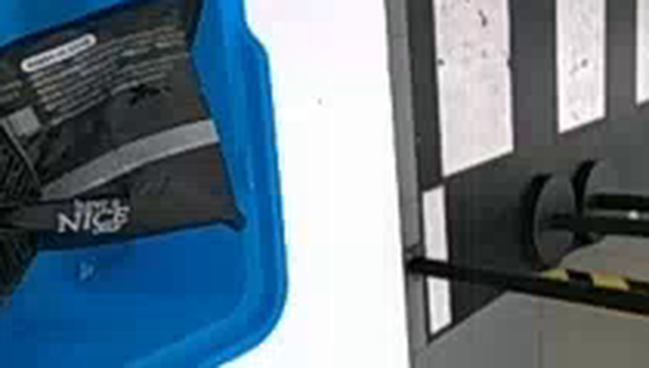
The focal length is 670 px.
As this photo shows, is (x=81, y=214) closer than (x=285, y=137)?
Yes

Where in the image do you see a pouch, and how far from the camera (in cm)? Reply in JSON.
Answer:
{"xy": [140, 143], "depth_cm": 21.0}

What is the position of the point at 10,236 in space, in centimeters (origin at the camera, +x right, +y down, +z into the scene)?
(-8.4, 1.4, 17.1)

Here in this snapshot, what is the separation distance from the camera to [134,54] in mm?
208

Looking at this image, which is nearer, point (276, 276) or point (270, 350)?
point (276, 276)

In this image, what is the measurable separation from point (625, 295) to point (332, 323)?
4.040ft

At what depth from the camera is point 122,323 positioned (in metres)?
0.25

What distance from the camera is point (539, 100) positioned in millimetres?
2320

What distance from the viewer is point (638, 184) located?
3.08 m

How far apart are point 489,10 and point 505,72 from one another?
0.661 ft

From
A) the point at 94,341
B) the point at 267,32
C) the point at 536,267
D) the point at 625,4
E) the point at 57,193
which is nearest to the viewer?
the point at 57,193

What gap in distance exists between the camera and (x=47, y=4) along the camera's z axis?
0.27 meters

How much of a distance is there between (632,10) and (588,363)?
143.5 cm

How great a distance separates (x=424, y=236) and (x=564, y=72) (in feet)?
3.08

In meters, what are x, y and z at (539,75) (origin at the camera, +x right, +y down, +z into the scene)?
(0.692, -0.352, 2.304)

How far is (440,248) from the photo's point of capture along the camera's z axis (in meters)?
1.94

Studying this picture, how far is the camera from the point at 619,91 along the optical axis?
9.281 ft

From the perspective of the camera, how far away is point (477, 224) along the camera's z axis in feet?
6.84
